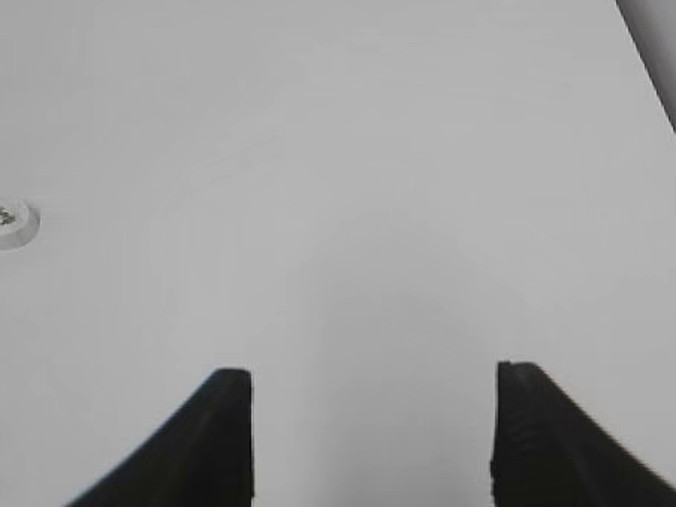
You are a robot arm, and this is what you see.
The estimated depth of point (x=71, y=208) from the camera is 43.0 cm.
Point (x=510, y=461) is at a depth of 10.7 cm.
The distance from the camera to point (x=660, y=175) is 45.9 cm.
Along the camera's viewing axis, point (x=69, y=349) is 37.9 cm out.
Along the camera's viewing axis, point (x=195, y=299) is 39.8 cm out.
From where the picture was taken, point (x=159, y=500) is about 8.1 cm away.
